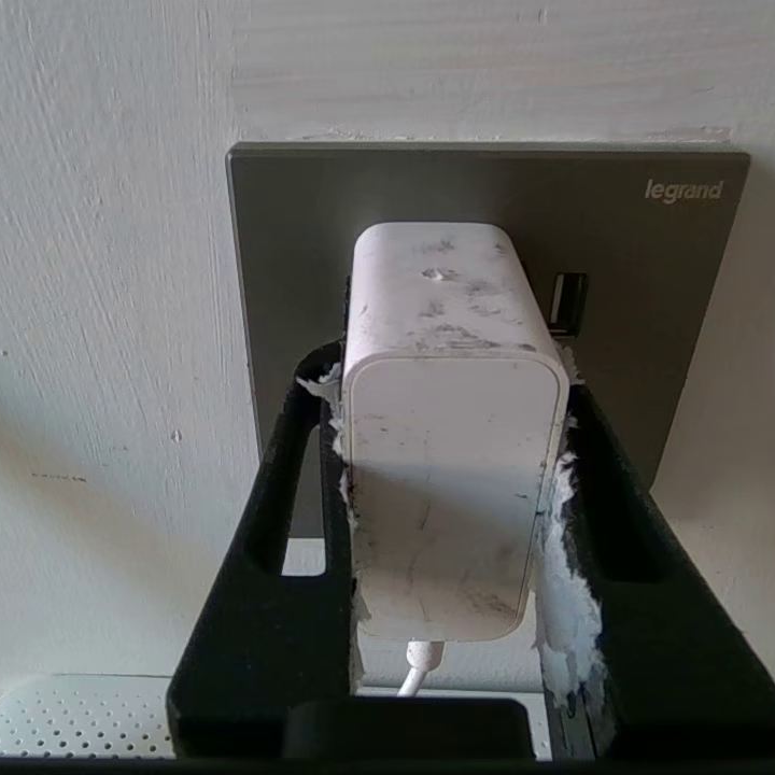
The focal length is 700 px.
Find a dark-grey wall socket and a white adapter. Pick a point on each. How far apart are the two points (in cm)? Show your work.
Dark-grey wall socket: at (603, 211), depth ≈ 12.5 cm
White adapter: at (454, 375), depth ≈ 9.4 cm
Offset in the image plane ≈ 4.3 cm
Depth offset = 12.5 − 9.4 = 3.1 cm
Total distance = √(offset in the image plane² + depth offset²) = √(4.3² + 3.1²) = 5.3 cm
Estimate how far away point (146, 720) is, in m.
0.204
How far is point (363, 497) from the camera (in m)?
0.105
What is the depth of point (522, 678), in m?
0.213
